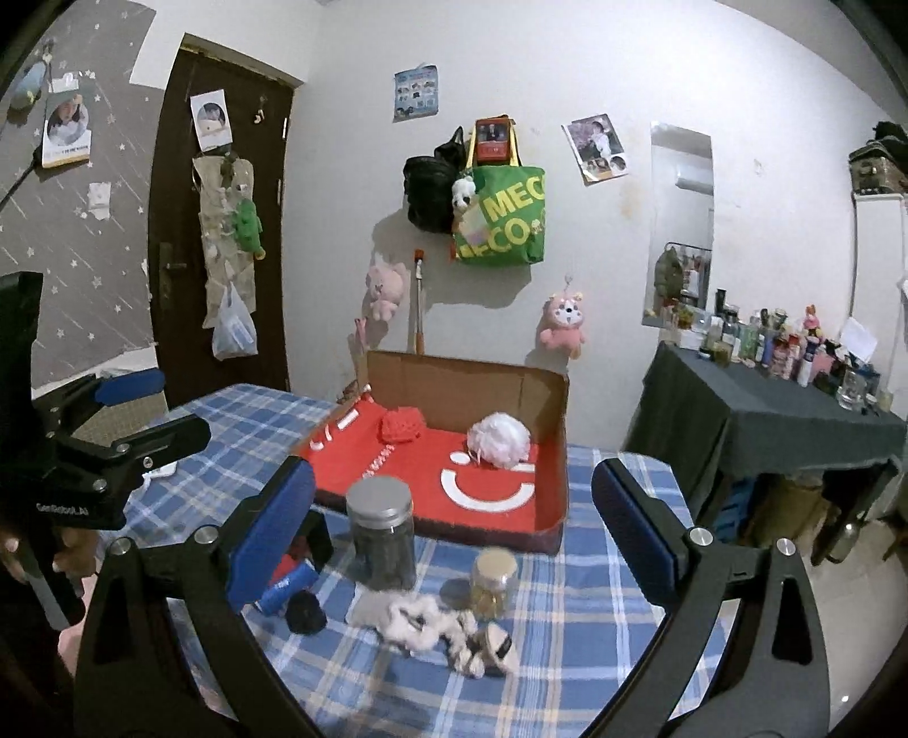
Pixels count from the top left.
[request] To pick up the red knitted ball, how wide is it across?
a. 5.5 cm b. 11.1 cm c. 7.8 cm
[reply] c
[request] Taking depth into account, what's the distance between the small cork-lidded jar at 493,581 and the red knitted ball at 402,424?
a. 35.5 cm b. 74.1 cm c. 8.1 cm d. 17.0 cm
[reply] a
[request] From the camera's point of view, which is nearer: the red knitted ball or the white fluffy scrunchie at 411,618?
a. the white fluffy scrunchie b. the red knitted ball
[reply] a
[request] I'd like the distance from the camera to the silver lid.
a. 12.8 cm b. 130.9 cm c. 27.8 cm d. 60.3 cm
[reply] c
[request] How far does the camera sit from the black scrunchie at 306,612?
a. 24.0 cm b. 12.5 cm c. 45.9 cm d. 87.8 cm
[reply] a
